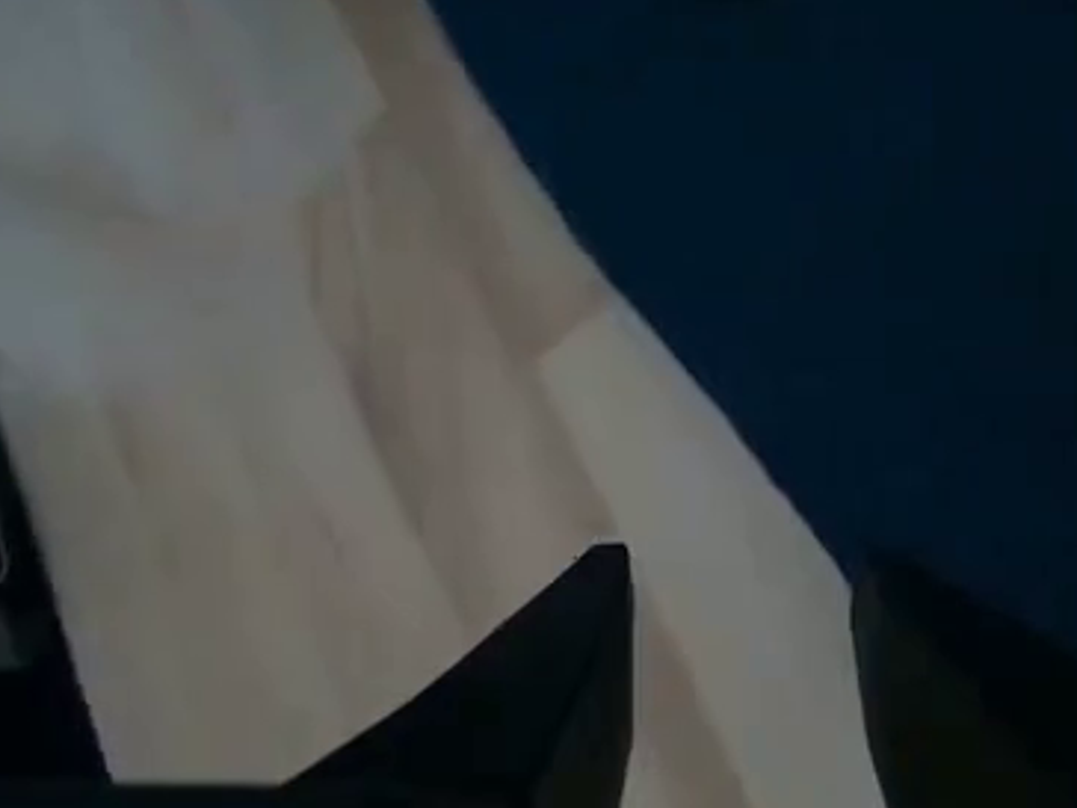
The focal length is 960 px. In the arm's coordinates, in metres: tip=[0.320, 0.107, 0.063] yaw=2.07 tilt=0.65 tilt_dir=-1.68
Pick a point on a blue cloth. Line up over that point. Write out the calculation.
Blue cloth: pixel (1066, 167)
Going straight down, the gripper lands at: (920, 511)
Gap right in the image ~ 0.024 m
Gap up in the image ~ 0.059 m
Image right, in the arm's axes = (cos(yaw), sin(yaw)) = (cos(2.07), sin(2.07)) = (-0.479, 0.878)
Image up, in the arm's axes = (-sin(yaw), cos(yaw)) = (-0.878, -0.479)
Move = gap right * image right + gap up * image up = 0.024 * (-0.479, 0.878) + 0.059 * (-0.878, -0.479) = (-0.063, -0.007) m
Target = tip + move = (0.320, 0.107) + (-0.063, -0.007) = (0.257, 0.100) m
Length of the move = sqrt((-0.063)**2 + (-0.007)**2) = 0.063 m
Lined up before the move (within 0.02 m)? 0.063 >= 0.02, so no
